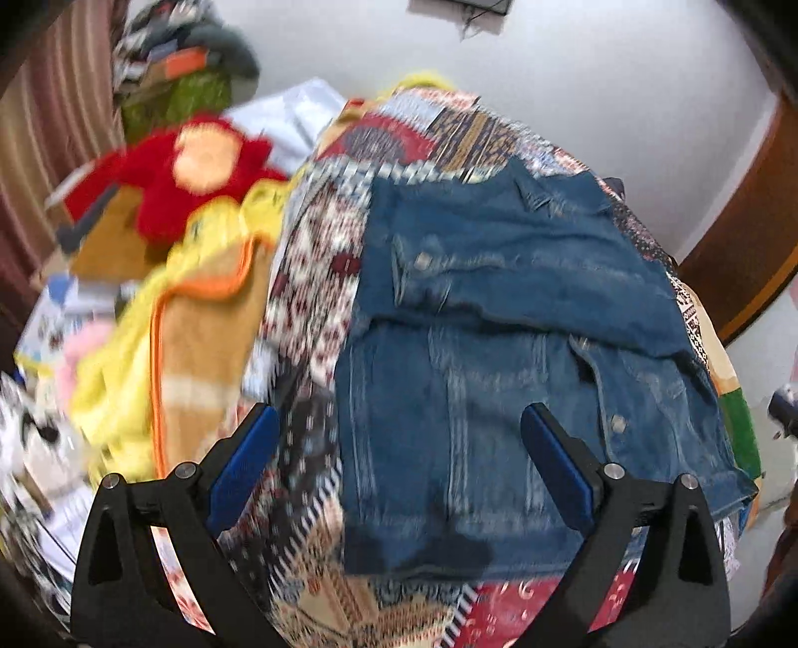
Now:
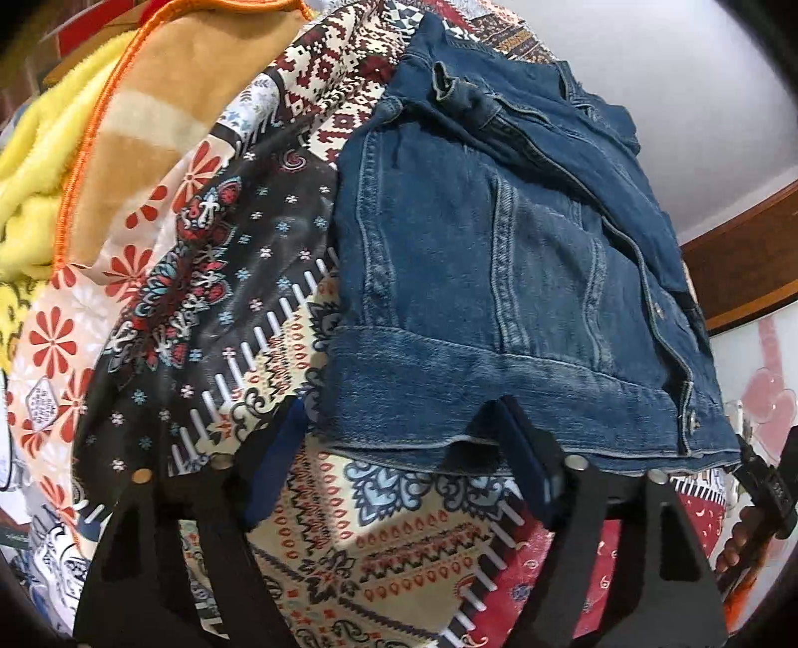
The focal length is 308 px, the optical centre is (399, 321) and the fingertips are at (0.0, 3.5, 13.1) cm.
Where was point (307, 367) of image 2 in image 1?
[340, 529]
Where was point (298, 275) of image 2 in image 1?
[325, 475]
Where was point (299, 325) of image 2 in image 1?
[332, 505]
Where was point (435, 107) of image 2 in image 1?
[396, 307]
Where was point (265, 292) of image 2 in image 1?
[308, 487]
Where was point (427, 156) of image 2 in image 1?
[395, 363]
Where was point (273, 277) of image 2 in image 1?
[311, 477]
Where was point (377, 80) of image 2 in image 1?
[350, 273]
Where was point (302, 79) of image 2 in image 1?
[287, 328]
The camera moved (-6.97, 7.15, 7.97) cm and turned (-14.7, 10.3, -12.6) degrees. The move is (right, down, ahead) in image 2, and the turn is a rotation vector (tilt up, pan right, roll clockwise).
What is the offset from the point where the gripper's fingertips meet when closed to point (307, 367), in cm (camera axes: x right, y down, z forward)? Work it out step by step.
Match in image 1: (340, 529)
Lens distortion: too large to triangulate
Depth by eye: about 13.6 cm
Right of the camera: about -4.2 cm
Down from the camera: about 2.1 cm
From the fingertips = (right, down, depth) - fingertips = (-4.2, 2.1, 13.6) - (0.0, 3.5, 13.1) = (-4.2, -1.4, 0.5) cm
Between the fingers? maybe
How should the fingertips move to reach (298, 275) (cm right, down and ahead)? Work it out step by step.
Match in image 1: (325, 475)
Lens distortion: too large to triangulate
Depth by eye: about 15.1 cm
Right of the camera: about -5.2 cm
Down from the camera: about -2.3 cm
From the fingertips = (right, down, depth) - fingertips = (-5.2, -2.3, 15.1) - (0.0, 3.5, 13.1) = (-5.2, -5.8, 2.0) cm
Between the fingers? no
